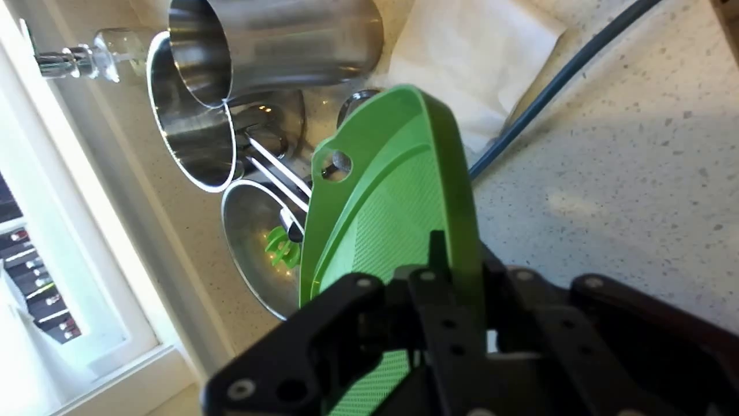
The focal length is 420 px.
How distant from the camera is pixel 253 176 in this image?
0.45 m

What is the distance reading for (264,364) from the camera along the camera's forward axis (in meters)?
0.09

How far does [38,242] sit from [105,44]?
30.5cm

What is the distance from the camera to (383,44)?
368 millimetres

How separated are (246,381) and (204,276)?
577 mm

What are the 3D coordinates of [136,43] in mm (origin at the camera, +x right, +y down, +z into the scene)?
(-265, -187, 476)

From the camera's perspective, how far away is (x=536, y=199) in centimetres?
33.5

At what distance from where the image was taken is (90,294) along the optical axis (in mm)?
608

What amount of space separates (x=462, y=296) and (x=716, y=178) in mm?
223

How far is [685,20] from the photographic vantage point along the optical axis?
9.45 inches

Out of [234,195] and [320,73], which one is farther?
[234,195]

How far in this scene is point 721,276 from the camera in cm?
27.3

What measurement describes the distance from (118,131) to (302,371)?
60.5cm

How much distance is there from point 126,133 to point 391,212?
1.641 feet

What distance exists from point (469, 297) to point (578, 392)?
0.06 m

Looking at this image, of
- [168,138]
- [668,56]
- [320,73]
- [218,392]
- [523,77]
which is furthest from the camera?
[168,138]

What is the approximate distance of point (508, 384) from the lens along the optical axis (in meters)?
0.09

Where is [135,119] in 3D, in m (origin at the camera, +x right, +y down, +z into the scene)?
(-0.329, -0.125, 0.589)

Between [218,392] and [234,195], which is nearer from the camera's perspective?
[218,392]

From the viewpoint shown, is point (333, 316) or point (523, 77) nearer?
point (333, 316)

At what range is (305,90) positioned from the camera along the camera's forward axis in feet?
1.52

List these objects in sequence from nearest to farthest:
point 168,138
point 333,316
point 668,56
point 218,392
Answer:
point 218,392
point 333,316
point 668,56
point 168,138

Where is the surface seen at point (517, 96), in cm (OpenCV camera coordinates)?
(10.4, -8.2, 30.7)
